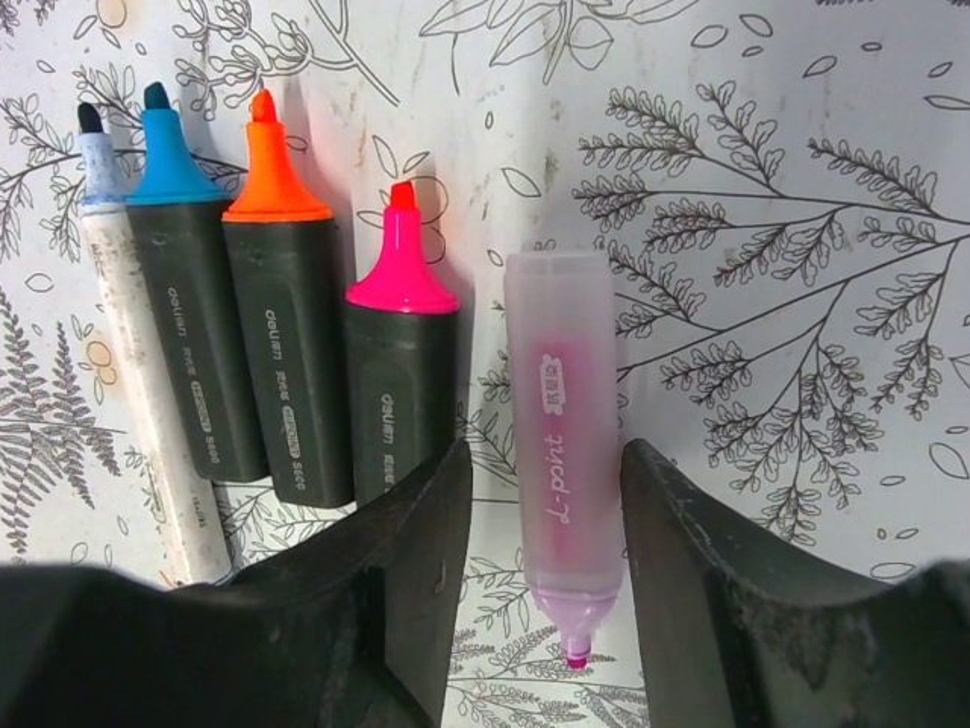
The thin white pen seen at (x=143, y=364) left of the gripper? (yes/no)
Yes

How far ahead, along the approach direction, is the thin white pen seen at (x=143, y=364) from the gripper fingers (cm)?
2.9 centimeters along the approach axis.

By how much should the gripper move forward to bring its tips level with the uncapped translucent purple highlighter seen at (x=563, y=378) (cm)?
Looks like 0.6 centimeters.

